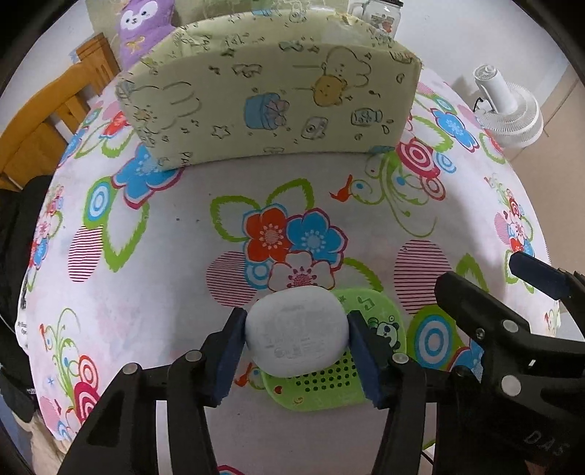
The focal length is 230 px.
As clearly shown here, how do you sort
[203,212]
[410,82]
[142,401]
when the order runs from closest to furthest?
[142,401] < [410,82] < [203,212]

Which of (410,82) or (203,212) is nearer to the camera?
(410,82)

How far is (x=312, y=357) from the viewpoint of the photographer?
0.320 feet

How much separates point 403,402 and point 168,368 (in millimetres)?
85

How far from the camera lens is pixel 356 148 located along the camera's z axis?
16.4 centimetres

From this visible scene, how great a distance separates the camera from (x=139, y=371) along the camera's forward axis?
0.061m

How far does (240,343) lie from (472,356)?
17.9cm

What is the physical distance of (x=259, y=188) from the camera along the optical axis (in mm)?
160

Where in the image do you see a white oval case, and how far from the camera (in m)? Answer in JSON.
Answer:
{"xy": [296, 331], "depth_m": 0.100}

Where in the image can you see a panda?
[387, 333]

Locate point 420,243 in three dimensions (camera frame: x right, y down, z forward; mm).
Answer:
(97, -9, 154)

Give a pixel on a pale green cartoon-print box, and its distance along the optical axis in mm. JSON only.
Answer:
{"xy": [270, 95], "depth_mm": 110}

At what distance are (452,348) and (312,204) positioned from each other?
155 millimetres

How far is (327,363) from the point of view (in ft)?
0.327

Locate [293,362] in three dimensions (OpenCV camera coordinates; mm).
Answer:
(-1, 51, 97)

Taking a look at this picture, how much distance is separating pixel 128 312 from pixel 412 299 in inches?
8.08

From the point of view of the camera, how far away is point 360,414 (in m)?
0.115

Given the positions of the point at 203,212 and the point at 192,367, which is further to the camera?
the point at 203,212

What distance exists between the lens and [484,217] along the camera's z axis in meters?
0.168

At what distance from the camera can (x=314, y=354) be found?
3.85 inches
